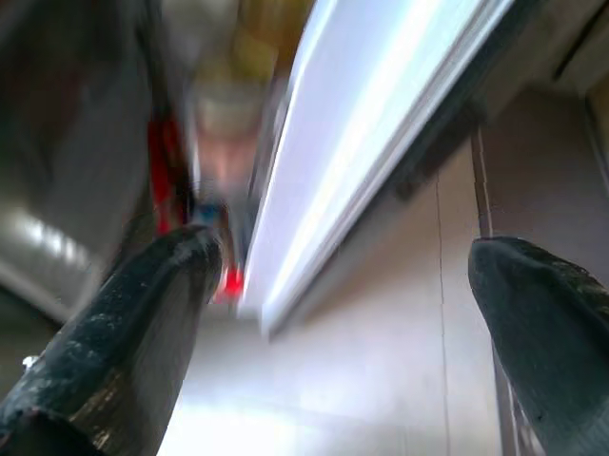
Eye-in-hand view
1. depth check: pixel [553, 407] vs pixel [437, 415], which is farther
pixel [437, 415]
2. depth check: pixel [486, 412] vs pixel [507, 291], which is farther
pixel [486, 412]
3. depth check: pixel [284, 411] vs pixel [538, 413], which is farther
pixel [284, 411]
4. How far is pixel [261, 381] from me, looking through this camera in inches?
28 inches
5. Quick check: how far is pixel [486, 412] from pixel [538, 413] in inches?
34 inches
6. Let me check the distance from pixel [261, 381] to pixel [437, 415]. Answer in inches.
15 inches
